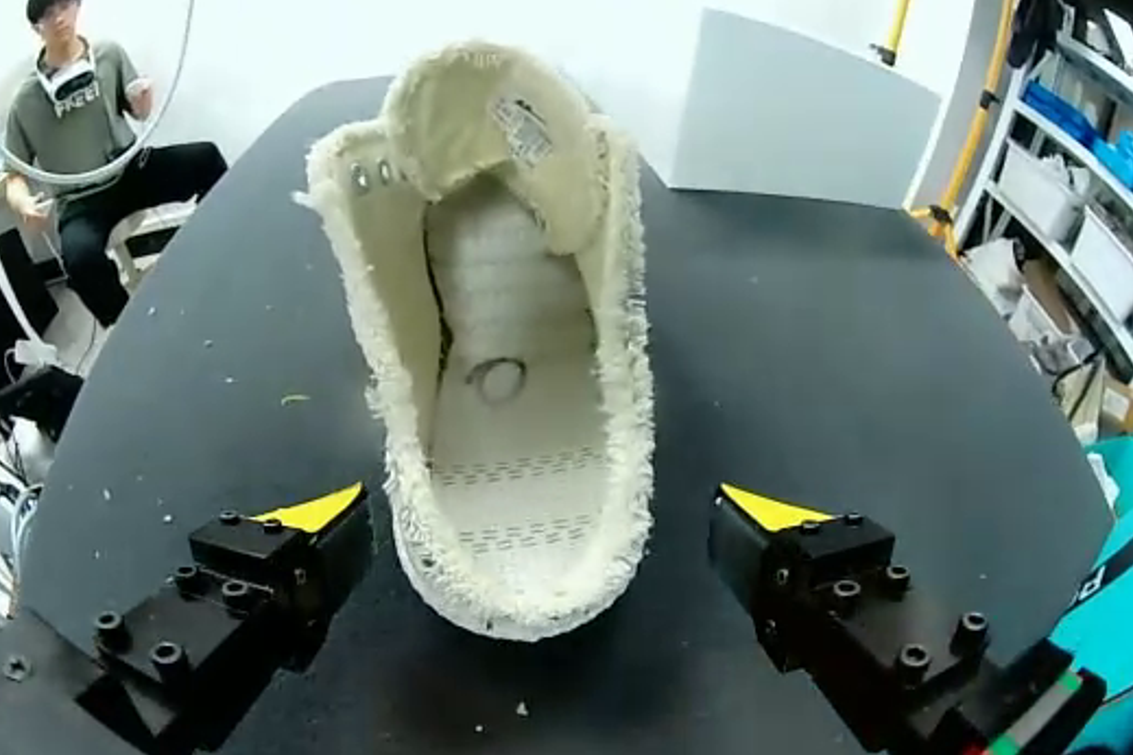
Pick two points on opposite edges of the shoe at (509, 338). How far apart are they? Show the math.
Real span ≈ 7.4 cm
Endpoints: (372, 374), (642, 304)
Span in pixels = √((642 - 372)² + (374 - 304)²) = 279 px
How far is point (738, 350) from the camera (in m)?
0.209
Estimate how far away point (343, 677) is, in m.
0.100
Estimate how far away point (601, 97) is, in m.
0.453
